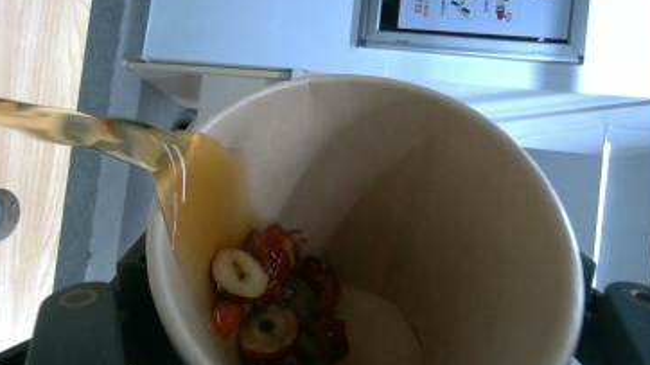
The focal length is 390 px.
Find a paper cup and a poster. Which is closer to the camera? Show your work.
Paper cup: pixel (383, 169), depth ~ 11.5 cm
Poster: pixel (510, 8), depth ~ 137.5 cm
Comparison: 11.5 < 137.5
Closer: paper cup
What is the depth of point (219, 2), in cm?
148.1
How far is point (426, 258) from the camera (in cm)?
12.0
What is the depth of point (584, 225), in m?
1.87
